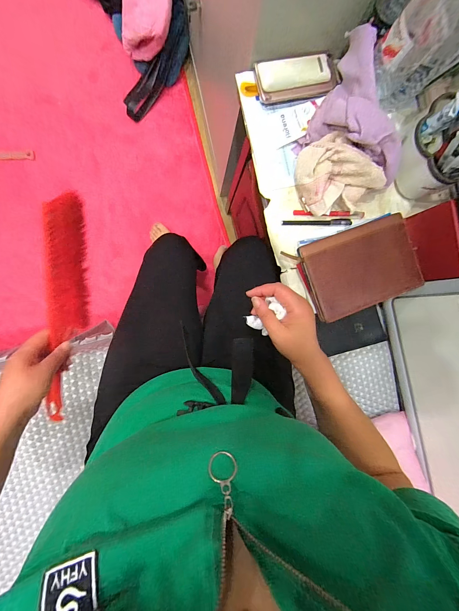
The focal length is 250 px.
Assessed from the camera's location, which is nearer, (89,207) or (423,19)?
(423,19)

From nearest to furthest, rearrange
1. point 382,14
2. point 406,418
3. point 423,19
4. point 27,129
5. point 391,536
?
point 391,536 → point 423,19 → point 382,14 → point 406,418 → point 27,129

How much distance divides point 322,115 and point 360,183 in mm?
139

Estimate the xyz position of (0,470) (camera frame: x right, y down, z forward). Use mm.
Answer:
(-283, 205, 314)

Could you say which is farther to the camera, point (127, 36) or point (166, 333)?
point (127, 36)

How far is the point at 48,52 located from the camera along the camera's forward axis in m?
1.012

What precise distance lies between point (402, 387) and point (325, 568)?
564 millimetres

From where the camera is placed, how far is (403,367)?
1.923ft

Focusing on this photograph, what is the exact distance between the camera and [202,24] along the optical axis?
0.877 meters

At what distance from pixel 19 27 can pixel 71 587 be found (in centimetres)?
174.9

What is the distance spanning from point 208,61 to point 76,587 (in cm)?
132.6

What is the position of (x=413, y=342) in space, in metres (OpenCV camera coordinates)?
(0.397, 0.079, 0.546)

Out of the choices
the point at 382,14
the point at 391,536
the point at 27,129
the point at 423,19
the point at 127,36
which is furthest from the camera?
the point at 27,129

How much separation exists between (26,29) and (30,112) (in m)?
0.368

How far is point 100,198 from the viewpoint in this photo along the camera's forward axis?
99.6 cm

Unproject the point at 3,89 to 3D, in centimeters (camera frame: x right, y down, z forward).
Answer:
(-88.8, -84.8, 99.8)

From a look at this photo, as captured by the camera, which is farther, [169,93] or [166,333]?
[169,93]

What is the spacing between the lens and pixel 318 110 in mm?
462

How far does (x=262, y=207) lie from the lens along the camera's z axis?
500 mm

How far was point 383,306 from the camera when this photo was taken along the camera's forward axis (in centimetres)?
59.9

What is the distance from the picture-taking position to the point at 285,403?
505 millimetres

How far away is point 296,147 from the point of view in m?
0.485

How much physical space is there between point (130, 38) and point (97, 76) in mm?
217
